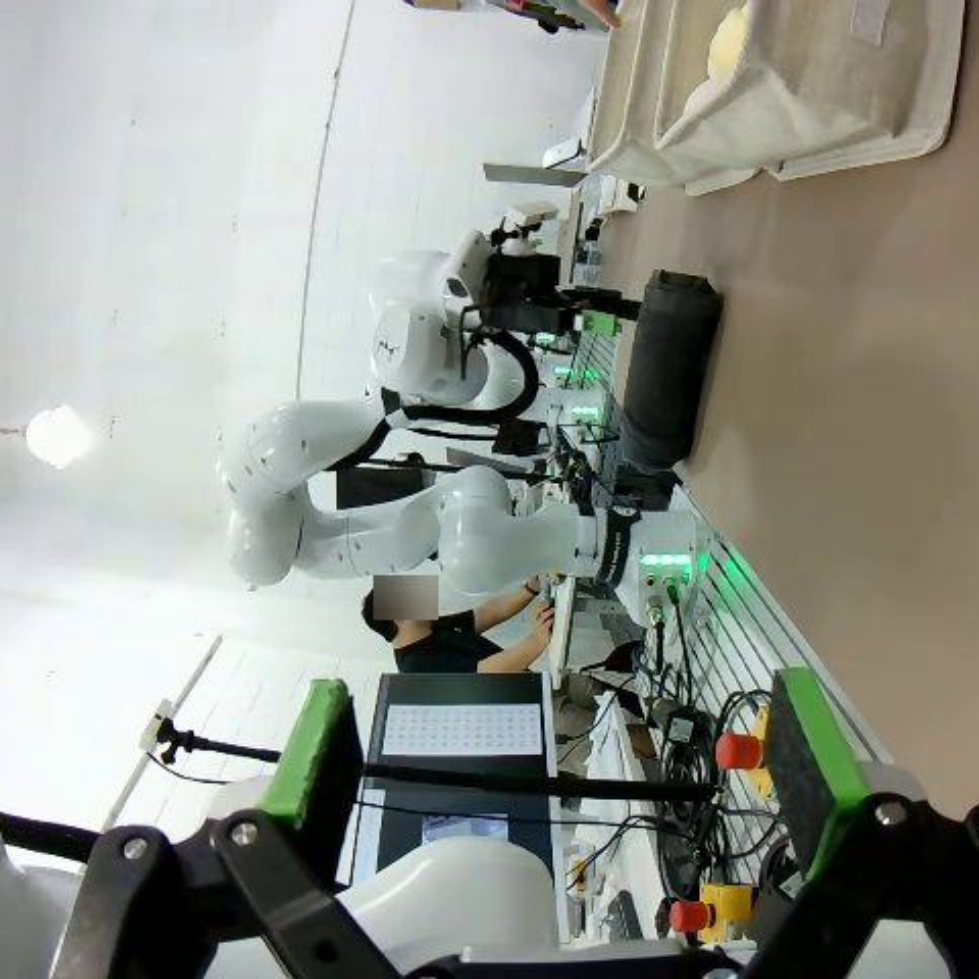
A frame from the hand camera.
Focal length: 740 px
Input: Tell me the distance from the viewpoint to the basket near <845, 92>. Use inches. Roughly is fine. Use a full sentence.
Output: From the lens, the basket near <845, 92> is about 14 inches away.
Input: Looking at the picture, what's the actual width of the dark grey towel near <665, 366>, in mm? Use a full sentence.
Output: The span of the dark grey towel near <665, 366> from edge to edge is 80 millimetres.
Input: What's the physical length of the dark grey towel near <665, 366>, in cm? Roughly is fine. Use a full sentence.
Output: Judging from the image, the dark grey towel near <665, 366> is about 22 centimetres long.
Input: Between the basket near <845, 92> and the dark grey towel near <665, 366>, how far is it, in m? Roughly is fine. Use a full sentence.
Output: The actual distance between the dark grey towel near <665, 366> and the basket near <845, 92> is close to 0.40 metres.
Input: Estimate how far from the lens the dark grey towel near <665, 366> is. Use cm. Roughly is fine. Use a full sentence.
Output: In this image, the depth of the dark grey towel near <665, 366> is roughly 73 centimetres.
